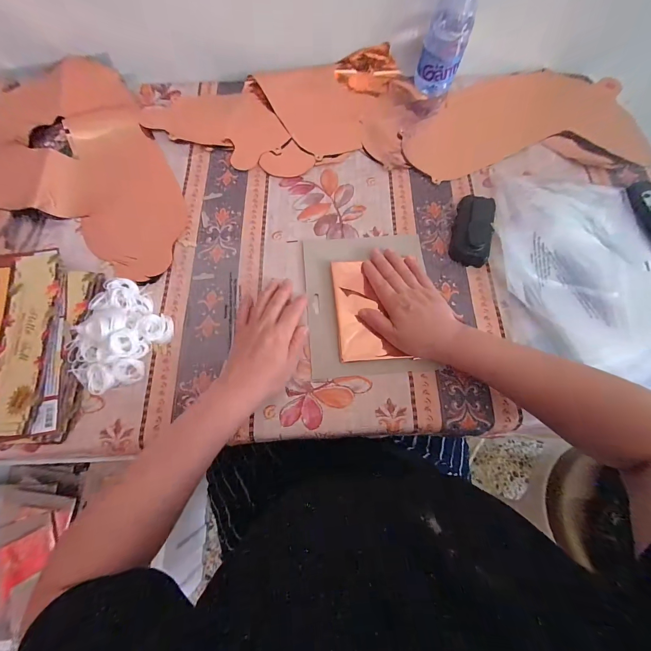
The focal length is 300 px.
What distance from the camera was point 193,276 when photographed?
0.395m

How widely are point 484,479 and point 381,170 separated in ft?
3.278

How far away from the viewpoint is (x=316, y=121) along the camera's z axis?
0.480 meters

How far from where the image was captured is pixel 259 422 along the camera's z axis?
340 millimetres

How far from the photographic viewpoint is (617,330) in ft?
1.185

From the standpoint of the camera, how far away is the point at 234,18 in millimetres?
577

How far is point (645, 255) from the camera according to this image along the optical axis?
0.393 m

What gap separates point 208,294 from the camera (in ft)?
1.283

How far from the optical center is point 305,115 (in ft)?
1.585

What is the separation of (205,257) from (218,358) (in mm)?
144

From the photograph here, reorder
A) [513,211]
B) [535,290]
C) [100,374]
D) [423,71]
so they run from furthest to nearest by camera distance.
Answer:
1. [423,71]
2. [513,211]
3. [535,290]
4. [100,374]

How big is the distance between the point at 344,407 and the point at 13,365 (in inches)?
14.45

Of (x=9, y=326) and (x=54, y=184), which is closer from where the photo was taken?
(x=9, y=326)

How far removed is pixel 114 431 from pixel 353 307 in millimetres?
312

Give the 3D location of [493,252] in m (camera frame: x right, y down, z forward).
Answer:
(0.229, -0.100, 0.402)

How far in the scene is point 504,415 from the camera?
34.4 centimetres

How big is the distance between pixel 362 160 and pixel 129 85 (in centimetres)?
41.2

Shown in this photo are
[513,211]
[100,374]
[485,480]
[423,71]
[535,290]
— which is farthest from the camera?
[485,480]

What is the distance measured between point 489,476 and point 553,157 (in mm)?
926

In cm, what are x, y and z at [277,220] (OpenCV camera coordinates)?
(-6.9, -15.2, 42.8)

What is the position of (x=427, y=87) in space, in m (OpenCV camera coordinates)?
(0.174, -0.404, 0.502)

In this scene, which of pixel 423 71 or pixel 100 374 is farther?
pixel 423 71

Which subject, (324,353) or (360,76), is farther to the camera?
(360,76)
